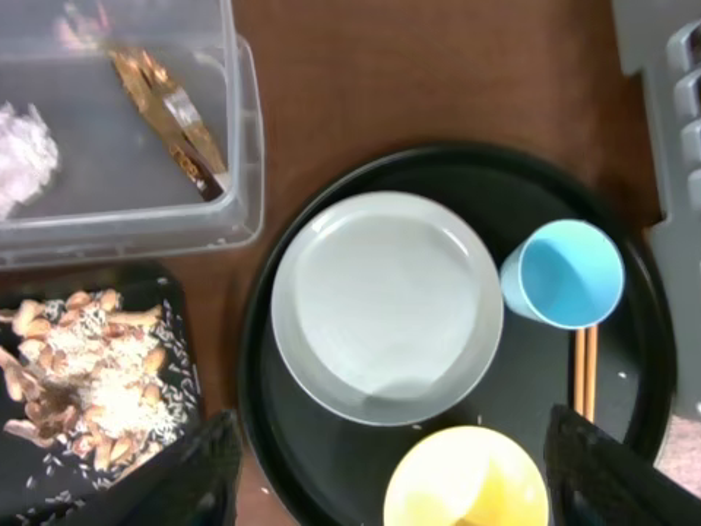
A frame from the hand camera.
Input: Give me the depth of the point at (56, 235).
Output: 35cm
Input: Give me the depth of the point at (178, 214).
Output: 31cm
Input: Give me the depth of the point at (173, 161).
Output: 41cm
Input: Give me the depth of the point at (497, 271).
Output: 41cm
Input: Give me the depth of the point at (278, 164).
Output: 42cm
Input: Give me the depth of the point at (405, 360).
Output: 39cm
